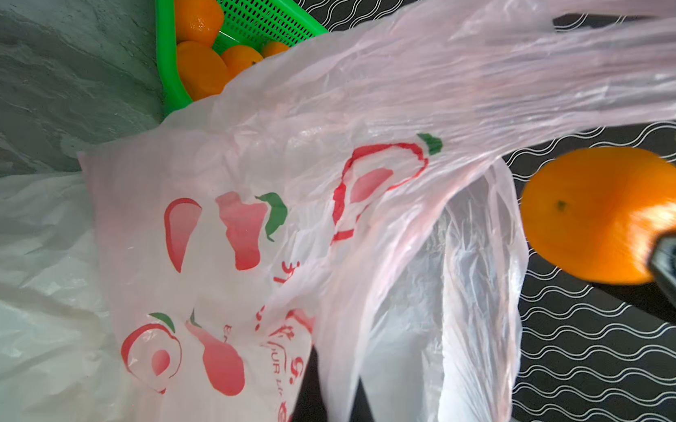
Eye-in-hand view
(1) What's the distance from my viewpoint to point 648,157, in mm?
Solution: Around 118 mm
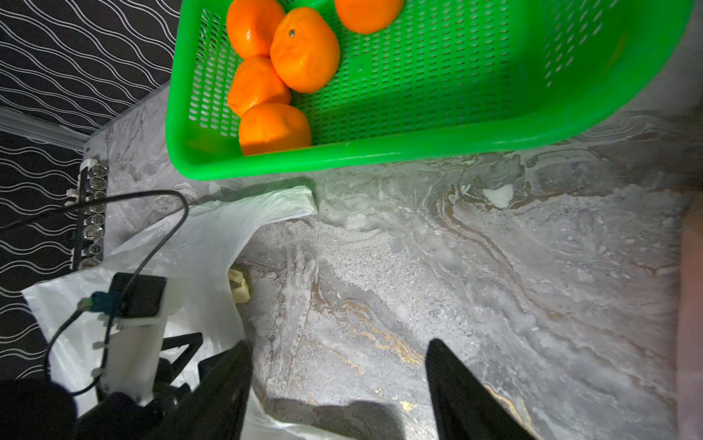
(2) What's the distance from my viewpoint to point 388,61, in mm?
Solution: Around 266 mm
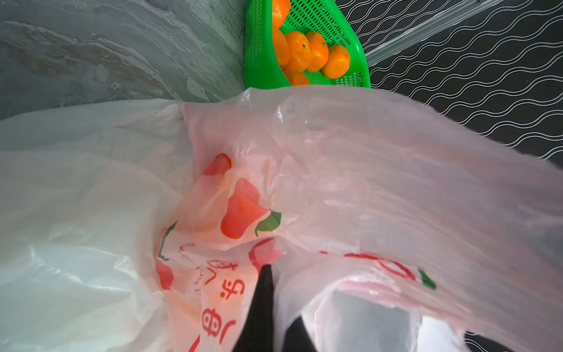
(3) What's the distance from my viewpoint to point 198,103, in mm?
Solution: Around 255 mm
